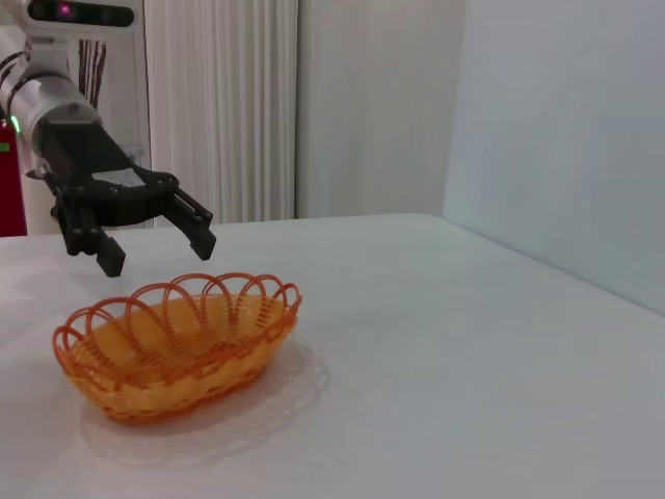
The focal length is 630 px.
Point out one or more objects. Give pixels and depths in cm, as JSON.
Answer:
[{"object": "basket", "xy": [177, 343], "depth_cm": 45.4}]

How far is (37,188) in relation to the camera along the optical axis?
2.12 metres

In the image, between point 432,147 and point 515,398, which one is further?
point 432,147

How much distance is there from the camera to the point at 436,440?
365 mm

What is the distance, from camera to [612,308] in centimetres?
58.6

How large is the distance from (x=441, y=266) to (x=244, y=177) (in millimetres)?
1190

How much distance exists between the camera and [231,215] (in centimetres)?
181.4

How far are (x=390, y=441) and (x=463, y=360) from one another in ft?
0.41

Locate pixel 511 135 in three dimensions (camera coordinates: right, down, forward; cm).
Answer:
(20.7, -13.8, 75.8)

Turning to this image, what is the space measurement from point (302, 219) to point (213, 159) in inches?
37.54

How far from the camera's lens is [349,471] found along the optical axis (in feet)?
1.10

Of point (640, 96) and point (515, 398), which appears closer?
point (515, 398)

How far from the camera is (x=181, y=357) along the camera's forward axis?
0.45m

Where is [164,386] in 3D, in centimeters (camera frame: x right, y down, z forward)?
(-9.6, 7.5, 34.8)

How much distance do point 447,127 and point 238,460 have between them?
75.5 cm

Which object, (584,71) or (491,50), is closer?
(584,71)

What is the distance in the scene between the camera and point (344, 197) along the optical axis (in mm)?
1456

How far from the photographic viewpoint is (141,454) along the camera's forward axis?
1.126ft
